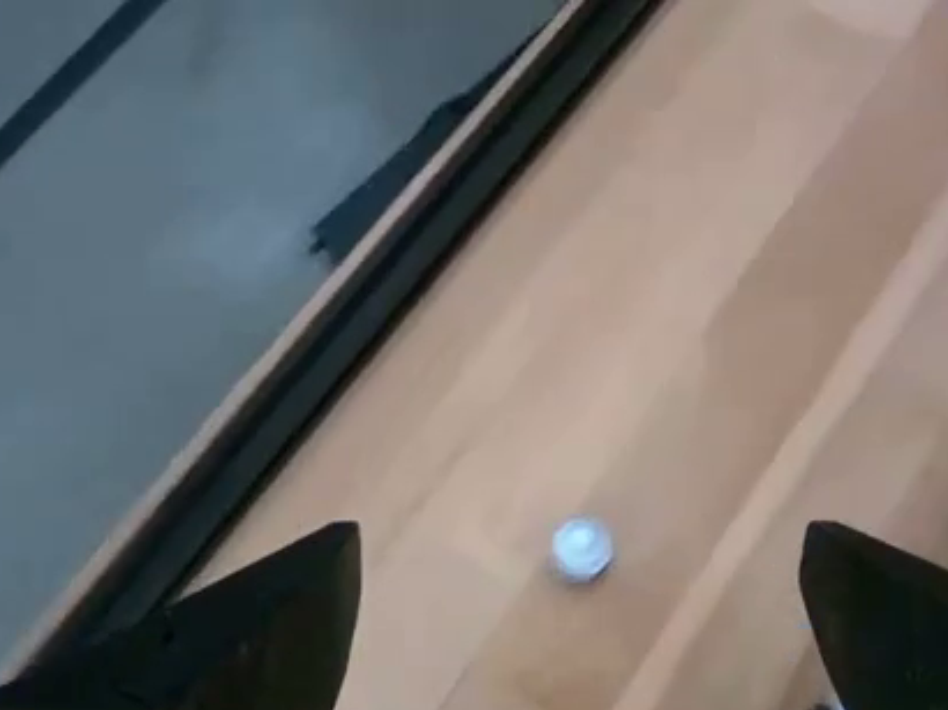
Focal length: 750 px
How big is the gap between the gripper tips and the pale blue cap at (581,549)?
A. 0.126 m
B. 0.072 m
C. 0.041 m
A
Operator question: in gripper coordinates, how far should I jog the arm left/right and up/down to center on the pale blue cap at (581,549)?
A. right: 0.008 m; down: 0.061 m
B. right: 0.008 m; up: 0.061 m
A
